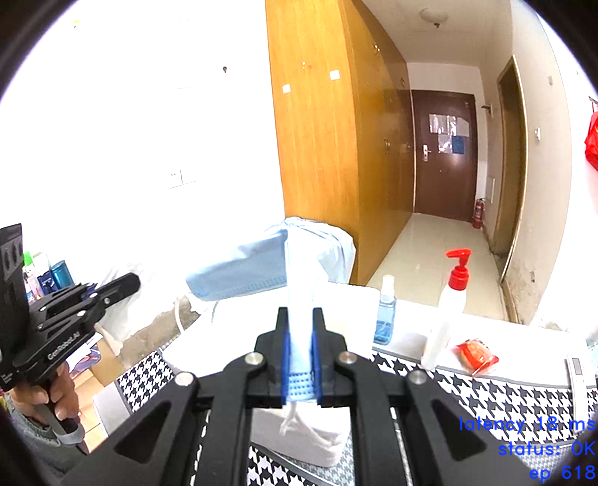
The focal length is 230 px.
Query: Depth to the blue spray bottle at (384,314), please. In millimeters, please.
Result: 345
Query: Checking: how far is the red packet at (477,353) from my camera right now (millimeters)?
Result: 268
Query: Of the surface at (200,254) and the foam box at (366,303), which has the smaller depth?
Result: foam box at (366,303)
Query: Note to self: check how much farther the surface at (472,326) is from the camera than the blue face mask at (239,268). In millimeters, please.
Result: 202
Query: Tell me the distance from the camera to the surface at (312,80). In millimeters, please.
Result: 1120
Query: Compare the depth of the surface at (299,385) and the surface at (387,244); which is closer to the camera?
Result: surface at (299,385)
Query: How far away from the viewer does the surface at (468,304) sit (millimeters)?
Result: 1384
